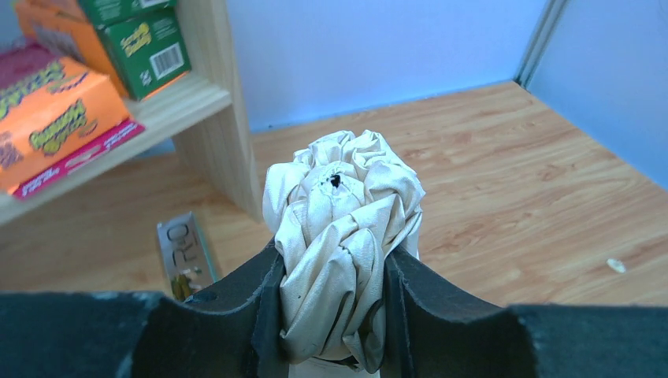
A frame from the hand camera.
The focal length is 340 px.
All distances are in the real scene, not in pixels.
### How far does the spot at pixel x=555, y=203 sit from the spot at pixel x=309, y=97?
0.465 metres

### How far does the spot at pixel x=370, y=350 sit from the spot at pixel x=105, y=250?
0.476 metres

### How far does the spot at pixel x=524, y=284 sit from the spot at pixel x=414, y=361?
0.442 metres

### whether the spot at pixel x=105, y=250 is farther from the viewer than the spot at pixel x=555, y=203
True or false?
false

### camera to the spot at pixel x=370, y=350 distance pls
0.105 metres

